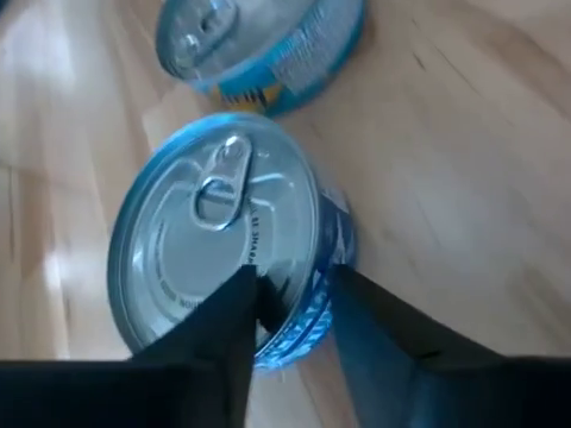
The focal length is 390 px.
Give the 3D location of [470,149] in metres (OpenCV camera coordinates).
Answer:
(0.052, -0.018, 0.111)

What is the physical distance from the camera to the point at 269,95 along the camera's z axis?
0.474 feet

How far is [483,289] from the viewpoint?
10.0 cm

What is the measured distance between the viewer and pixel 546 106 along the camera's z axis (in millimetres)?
104

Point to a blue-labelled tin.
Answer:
(219, 243)

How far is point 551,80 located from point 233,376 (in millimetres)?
109

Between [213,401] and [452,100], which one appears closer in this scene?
[213,401]

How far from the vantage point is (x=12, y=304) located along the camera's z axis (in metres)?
0.206

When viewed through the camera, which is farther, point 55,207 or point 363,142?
point 55,207

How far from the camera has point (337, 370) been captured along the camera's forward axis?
0.366 feet

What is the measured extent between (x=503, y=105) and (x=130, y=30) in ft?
0.670

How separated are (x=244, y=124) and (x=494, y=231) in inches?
3.17

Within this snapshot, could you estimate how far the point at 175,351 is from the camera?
0.059 m

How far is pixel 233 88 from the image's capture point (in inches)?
5.61

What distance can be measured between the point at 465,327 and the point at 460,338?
35 mm

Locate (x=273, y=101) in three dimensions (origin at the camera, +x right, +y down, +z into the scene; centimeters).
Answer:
(-0.5, -4.3, 14.7)

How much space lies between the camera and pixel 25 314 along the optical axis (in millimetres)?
196

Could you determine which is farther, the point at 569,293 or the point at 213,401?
the point at 569,293
